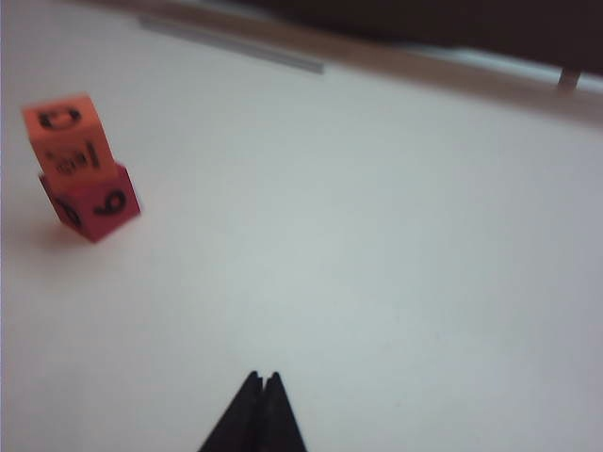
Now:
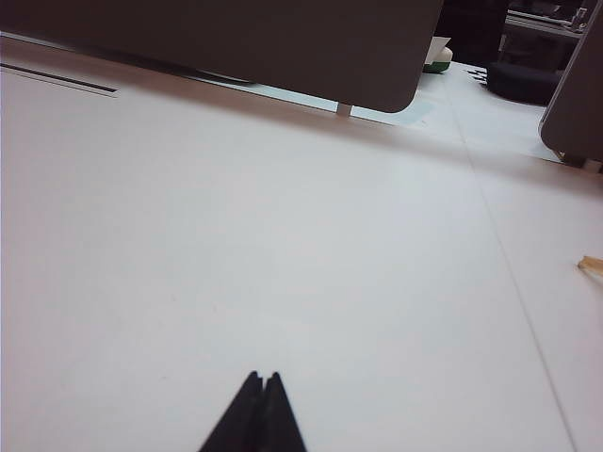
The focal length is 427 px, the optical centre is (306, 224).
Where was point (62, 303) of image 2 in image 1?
[299, 305]
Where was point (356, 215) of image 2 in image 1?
[586, 230]
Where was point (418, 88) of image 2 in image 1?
out of view
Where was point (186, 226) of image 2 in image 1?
[398, 231]
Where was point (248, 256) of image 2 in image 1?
[462, 274]
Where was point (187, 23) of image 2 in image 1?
out of view
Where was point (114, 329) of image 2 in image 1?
[343, 339]
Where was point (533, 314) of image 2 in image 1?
out of view
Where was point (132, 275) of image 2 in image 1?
[354, 283]
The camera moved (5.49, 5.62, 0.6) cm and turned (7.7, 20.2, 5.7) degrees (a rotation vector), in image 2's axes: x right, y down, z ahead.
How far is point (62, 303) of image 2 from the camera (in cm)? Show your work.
Same point in image 1: (299, 305)
Lens distortion: small
Corrected for the turn = (299, 305) rotated by (-7.7, -20.2, -5.7) degrees = (150, 383)
Disparity in x = 150 - 62 = 88 px
Pixels from centre = 150 - 306 = -156 px
Depth = (focal length × move right - pixels from centre × move ahead) / disparity = (427 × 5.49 - (-156) × 0.6) / 88 = (2344.23 - (-93.6)) / 88 = 2437.83 / 88 = 27.7 cm
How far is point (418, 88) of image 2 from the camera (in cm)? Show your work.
Same point in image 1: out of view, so can't triangulate
Depth by eye ≈ 98.6 cm
